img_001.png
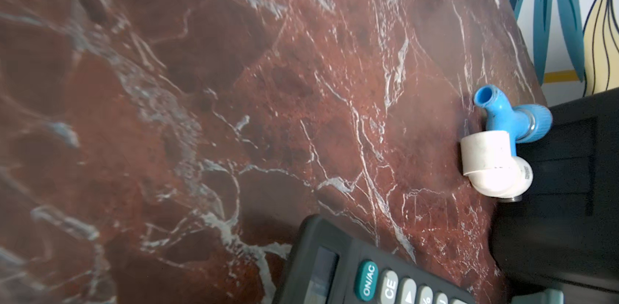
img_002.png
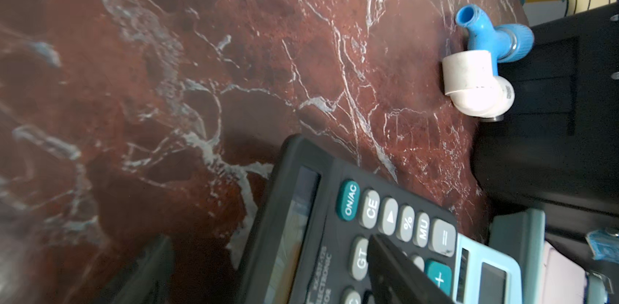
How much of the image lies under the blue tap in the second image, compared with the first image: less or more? more
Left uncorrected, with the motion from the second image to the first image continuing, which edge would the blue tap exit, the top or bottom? bottom
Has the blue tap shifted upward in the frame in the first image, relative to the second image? no
